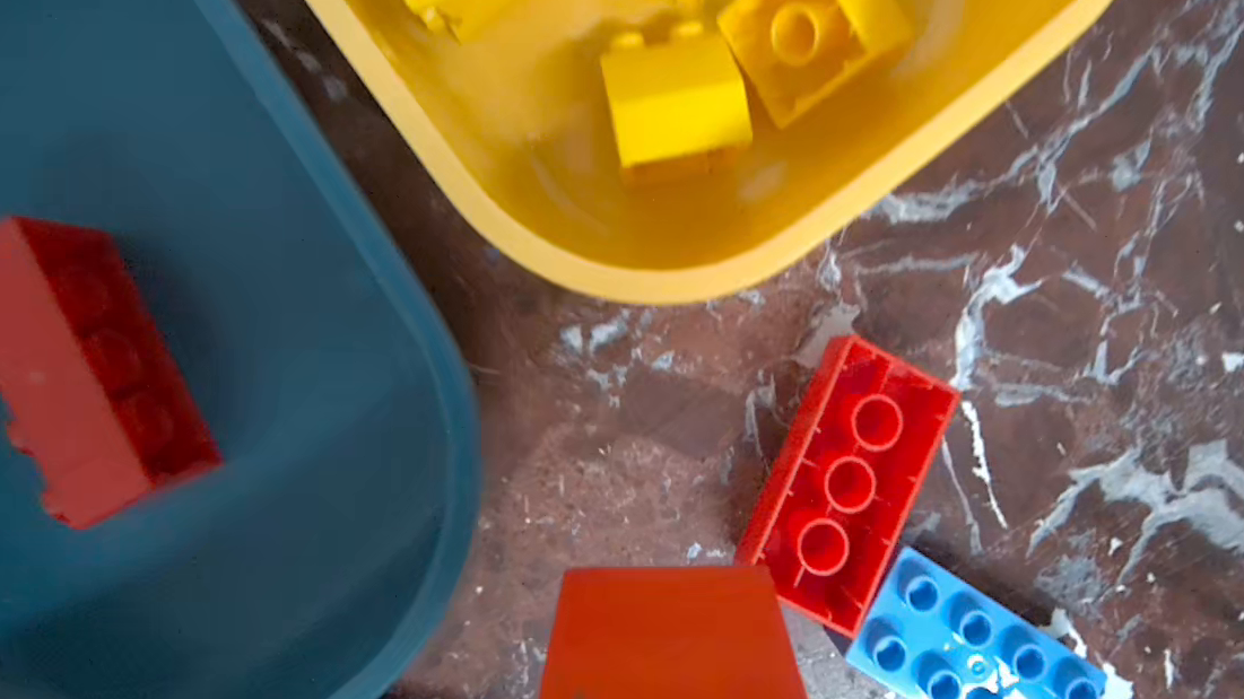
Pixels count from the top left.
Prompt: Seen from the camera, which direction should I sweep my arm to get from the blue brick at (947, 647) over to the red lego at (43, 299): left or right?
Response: left

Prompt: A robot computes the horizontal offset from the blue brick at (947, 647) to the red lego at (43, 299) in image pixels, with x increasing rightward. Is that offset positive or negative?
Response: negative

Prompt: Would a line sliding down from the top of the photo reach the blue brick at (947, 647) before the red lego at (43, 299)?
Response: no

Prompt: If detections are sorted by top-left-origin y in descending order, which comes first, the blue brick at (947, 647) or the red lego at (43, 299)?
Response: the blue brick

